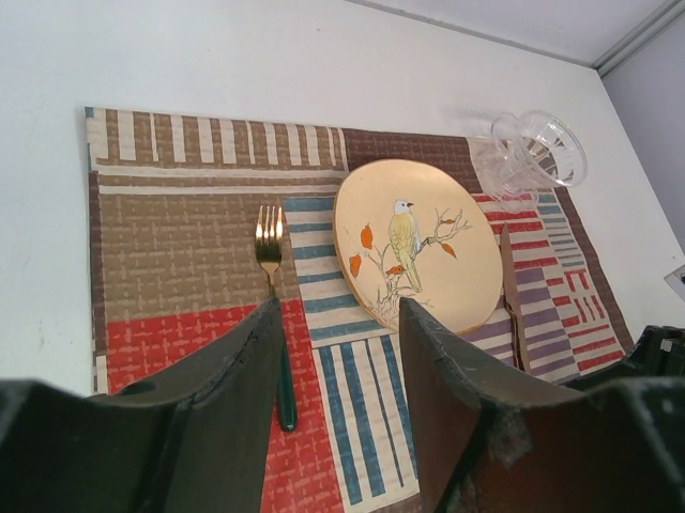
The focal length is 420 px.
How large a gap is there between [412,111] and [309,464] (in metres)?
0.42

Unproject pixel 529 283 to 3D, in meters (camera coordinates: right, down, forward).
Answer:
(0.221, 0.032, 0.499)

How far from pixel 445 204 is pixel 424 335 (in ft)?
1.28

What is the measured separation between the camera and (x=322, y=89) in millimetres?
484

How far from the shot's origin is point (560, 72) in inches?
29.03

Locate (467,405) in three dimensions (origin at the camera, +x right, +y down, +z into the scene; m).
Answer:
(0.020, 0.024, 0.067)

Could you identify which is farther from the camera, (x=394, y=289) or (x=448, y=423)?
(x=394, y=289)

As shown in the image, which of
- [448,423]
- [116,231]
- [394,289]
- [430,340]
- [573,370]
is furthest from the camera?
[573,370]

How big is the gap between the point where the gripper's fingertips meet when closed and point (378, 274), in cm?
26.2

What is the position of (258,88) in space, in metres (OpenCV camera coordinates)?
(-0.094, -0.182, 0.447)

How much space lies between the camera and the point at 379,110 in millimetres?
509

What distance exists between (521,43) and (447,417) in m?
0.84

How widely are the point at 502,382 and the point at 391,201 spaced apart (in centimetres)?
38.4

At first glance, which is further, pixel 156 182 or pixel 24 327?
pixel 156 182

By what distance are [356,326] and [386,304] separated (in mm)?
36

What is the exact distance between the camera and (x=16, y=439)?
0.03 m

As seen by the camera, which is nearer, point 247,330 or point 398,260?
point 247,330

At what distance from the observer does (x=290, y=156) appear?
430mm

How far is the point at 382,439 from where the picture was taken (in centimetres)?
35.6

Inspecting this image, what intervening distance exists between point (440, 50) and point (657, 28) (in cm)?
45.0

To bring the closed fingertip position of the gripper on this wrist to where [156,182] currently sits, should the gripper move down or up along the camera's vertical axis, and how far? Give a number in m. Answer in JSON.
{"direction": "up", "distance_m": 0.084}

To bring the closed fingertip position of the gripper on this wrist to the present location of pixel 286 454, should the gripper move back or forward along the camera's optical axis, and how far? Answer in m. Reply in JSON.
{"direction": "forward", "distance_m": 0.173}

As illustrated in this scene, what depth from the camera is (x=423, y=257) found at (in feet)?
1.45

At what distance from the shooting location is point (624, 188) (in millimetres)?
673

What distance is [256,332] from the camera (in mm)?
109

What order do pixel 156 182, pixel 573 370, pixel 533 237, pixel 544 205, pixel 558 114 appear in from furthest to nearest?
1. pixel 558 114
2. pixel 544 205
3. pixel 533 237
4. pixel 573 370
5. pixel 156 182

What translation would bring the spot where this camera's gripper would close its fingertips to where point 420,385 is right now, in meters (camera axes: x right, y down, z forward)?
(0.021, 0.015, -0.042)
